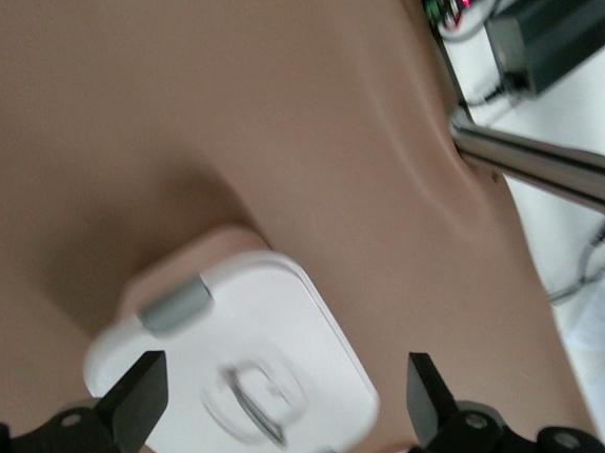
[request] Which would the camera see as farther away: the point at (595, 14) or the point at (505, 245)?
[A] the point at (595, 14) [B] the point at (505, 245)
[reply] B
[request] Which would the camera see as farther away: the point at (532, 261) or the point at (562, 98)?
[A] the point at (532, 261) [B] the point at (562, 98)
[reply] A
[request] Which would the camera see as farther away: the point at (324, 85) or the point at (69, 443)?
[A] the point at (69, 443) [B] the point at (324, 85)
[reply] B
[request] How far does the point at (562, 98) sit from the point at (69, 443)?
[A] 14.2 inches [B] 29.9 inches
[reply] B
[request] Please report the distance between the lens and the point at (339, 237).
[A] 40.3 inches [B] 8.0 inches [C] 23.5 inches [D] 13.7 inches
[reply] C
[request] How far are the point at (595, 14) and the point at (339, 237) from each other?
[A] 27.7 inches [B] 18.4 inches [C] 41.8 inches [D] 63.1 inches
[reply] B
